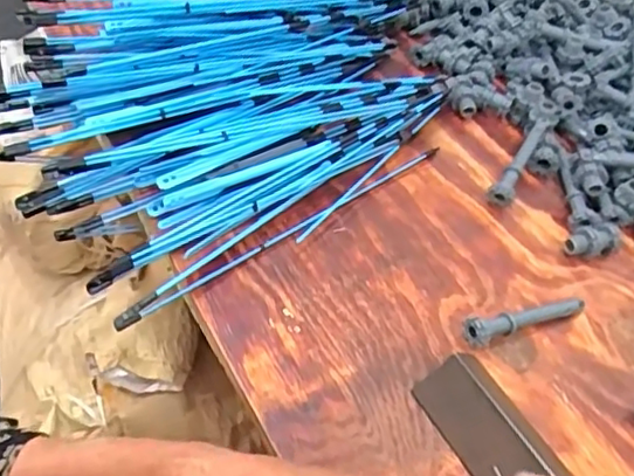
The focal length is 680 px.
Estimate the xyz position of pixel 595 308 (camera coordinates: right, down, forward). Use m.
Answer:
(0.201, 0.050, 0.533)

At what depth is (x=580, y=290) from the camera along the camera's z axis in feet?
1.772

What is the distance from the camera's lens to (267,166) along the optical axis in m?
0.531

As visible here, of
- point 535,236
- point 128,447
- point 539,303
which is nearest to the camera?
point 128,447

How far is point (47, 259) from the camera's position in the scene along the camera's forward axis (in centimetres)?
94.0

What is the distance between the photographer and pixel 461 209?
0.571 m

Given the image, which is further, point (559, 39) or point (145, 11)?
point (559, 39)

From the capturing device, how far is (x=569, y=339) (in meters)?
0.508

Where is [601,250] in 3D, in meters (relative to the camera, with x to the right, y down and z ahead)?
(0.216, 0.008, 0.555)

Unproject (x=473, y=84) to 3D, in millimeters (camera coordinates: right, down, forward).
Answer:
(144, -144, 650)

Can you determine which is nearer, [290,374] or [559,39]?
[290,374]

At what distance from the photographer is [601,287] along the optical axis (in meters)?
0.549

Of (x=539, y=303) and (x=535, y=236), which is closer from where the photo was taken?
(x=539, y=303)

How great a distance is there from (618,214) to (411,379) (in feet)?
0.780

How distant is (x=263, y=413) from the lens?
1.428 feet

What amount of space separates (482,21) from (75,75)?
16.35 inches

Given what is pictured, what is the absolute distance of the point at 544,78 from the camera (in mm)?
661

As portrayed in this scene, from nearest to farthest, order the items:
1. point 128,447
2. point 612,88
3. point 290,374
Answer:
1. point 128,447
2. point 290,374
3. point 612,88

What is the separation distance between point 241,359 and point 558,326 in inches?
9.01

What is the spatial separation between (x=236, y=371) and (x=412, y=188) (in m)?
0.226

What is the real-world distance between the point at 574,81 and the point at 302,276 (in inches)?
13.21

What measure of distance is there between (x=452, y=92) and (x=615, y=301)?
22.3cm

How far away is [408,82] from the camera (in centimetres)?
60.4
